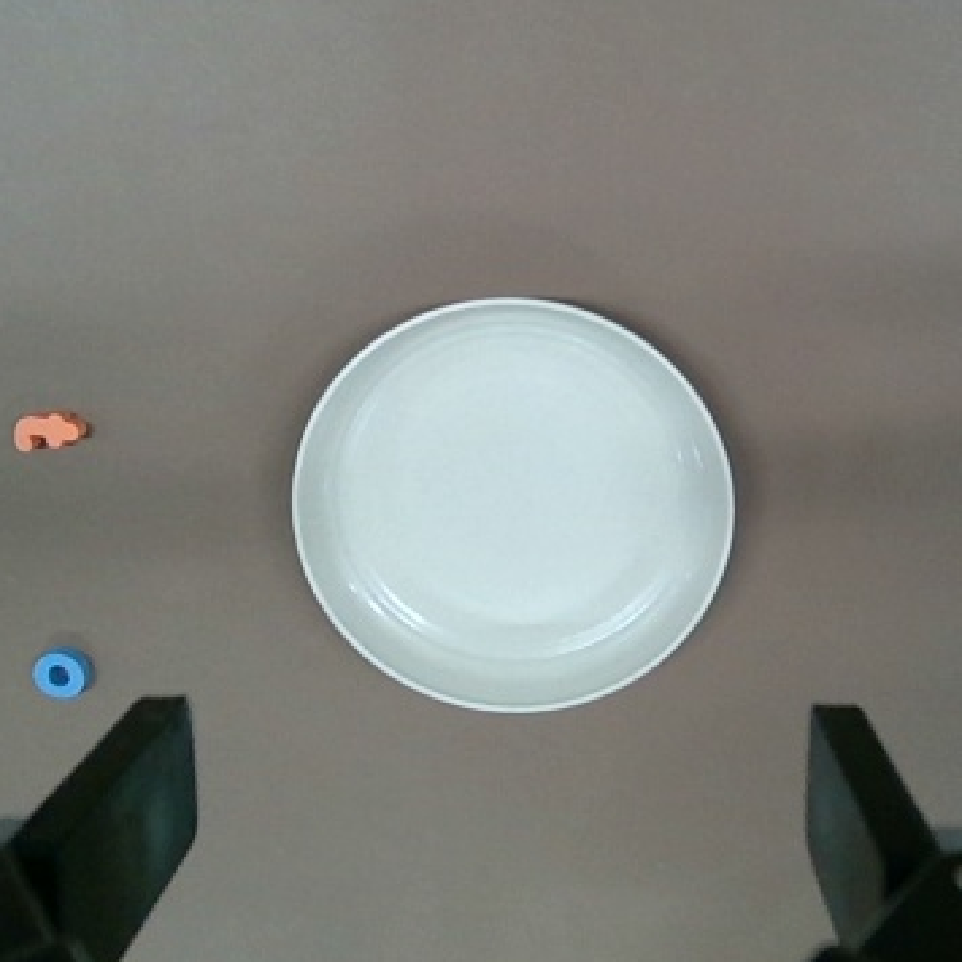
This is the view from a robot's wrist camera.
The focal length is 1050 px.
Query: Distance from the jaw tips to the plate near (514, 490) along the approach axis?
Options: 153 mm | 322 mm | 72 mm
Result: 322 mm
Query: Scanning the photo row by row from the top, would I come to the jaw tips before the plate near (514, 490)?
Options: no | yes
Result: no
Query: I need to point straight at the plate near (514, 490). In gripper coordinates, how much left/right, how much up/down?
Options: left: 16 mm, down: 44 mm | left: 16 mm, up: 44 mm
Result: left: 16 mm, down: 44 mm
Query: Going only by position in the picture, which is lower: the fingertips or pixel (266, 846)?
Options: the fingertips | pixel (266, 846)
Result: pixel (266, 846)
